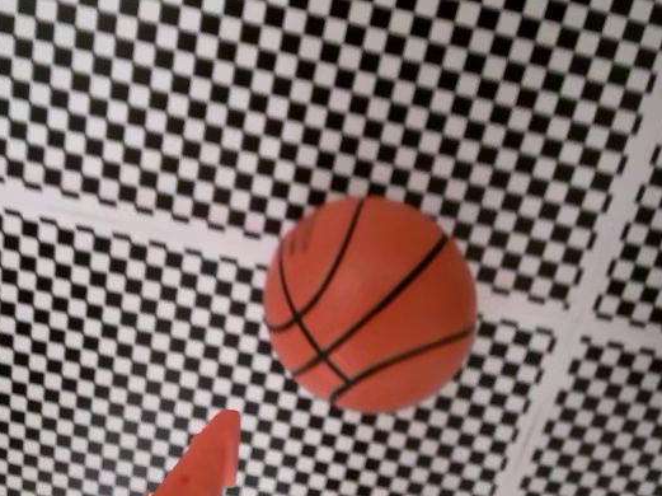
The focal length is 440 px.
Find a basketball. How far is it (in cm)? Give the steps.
Location: (370, 299)
Opposite edges: (370, 197), (370, 411)
Apparent span = 411 - 197 = 214 px
Real span ≈ 5.8 cm
Distance = focal length × real span / apparent span = 440 × 5.8 / 214 = 11.9 cm
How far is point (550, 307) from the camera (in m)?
0.175
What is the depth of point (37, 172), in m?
0.162
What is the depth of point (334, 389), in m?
0.119
